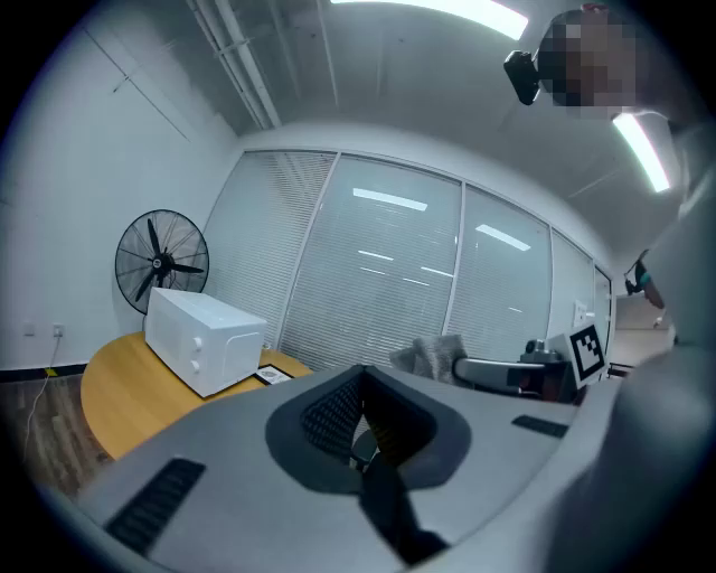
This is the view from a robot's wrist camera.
Along the camera's optical axis, how much farther is the spot at pixel <263, 362> than the cloth at <432, 356>? Give it in cm. Format: JSON
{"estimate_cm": 59}
If I'm looking through this camera, how far away is the spot at pixel <502, 274>? Give it in cm. Format: JSON
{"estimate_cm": 106}
Under 48 cm from the camera, the spot at pixel <502, 203>? Format: JSON
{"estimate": false}
